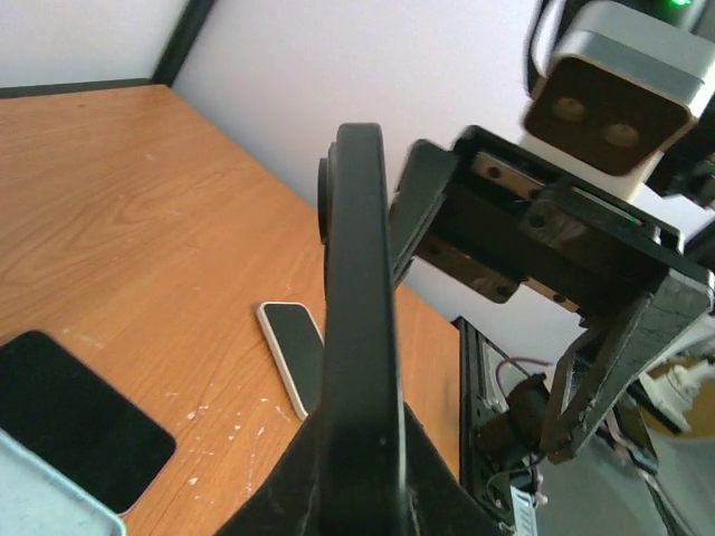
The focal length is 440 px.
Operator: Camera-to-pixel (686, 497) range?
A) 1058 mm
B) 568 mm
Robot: A
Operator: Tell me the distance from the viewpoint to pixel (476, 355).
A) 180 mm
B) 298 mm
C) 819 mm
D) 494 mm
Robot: C
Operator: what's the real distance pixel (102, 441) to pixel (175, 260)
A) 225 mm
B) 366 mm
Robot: A
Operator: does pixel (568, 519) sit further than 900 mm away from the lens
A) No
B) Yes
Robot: A
